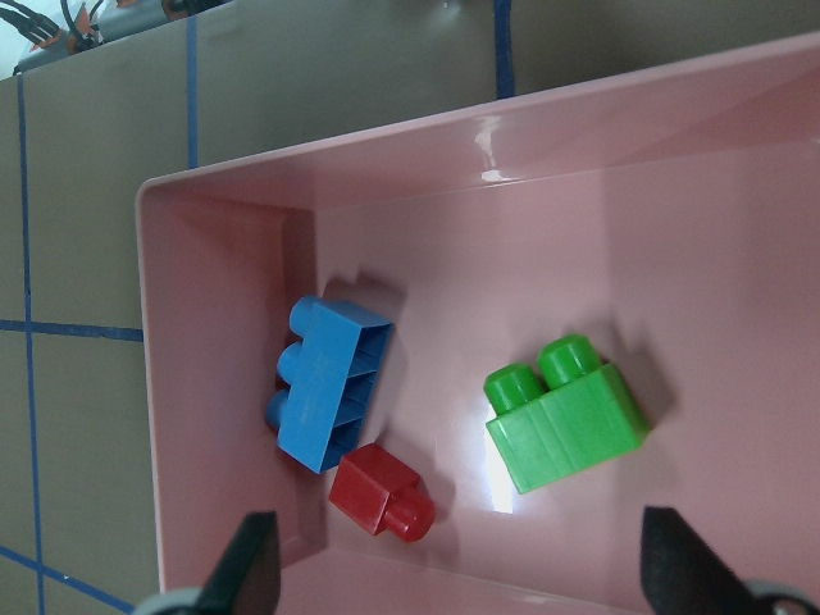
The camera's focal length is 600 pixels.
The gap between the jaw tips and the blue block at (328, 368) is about 7.5 inches.
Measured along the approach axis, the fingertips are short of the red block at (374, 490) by 6.7 inches.
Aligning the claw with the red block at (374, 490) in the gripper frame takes 1.3 inches left and 2.5 inches down.
